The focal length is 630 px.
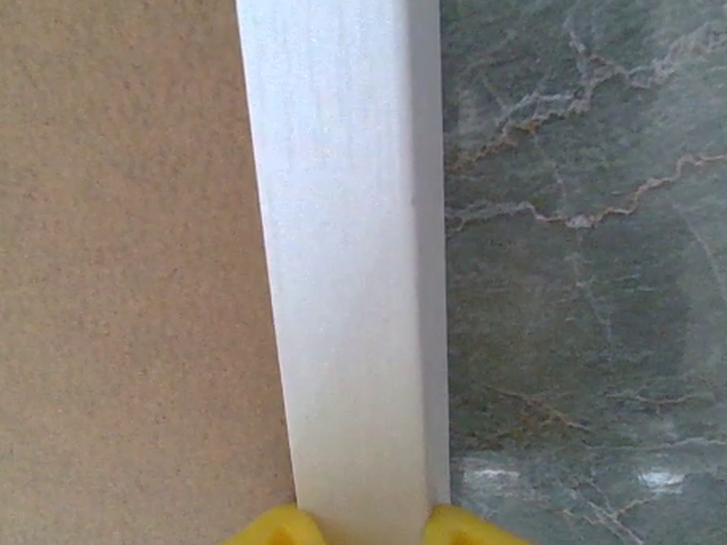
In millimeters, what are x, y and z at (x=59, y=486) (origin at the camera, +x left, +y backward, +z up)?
(61, -123, -43)

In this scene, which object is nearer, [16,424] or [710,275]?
[710,275]

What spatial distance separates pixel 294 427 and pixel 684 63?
70mm

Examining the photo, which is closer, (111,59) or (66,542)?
(111,59)

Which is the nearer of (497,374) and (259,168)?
(259,168)

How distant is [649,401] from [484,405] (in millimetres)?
25

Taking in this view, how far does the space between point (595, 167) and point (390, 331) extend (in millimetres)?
37

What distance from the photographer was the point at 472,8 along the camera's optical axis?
0.277ft

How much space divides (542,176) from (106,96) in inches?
2.62

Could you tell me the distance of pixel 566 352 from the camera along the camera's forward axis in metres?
0.096

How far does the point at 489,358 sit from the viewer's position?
0.099 metres

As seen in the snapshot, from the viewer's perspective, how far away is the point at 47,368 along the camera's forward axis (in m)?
0.116

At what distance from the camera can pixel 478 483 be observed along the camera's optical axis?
0.106 metres

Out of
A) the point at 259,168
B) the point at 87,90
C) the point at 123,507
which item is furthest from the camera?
the point at 123,507

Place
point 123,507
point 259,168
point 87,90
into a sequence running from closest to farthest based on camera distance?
point 259,168 < point 87,90 < point 123,507

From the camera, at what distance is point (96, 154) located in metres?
0.101

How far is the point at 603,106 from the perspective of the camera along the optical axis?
8.4cm

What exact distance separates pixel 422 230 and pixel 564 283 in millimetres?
28

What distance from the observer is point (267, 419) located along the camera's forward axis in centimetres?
10.9

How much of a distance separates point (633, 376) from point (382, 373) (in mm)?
42

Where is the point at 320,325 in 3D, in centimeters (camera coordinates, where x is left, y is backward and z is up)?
(0.5, -7.9, -0.7)

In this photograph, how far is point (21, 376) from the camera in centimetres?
11.8

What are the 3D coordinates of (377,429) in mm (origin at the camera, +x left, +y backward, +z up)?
(-2, -81, -21)
